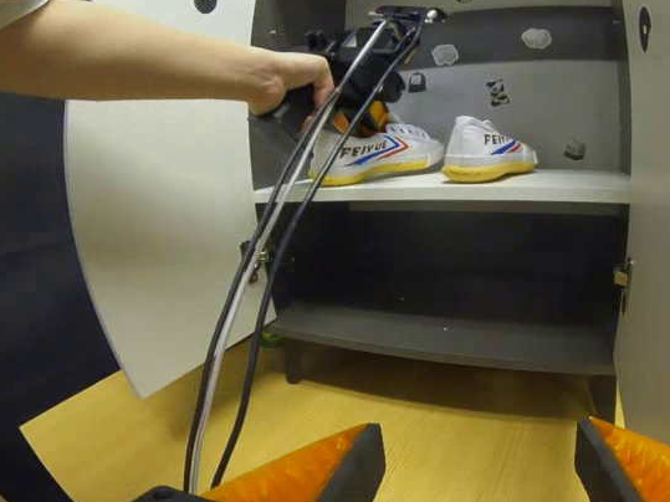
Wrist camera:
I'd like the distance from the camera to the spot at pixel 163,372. 0.417 meters
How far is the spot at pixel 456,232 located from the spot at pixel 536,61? 0.365 meters
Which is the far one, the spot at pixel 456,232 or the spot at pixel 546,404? the spot at pixel 456,232
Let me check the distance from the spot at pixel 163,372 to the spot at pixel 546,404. 0.490 meters
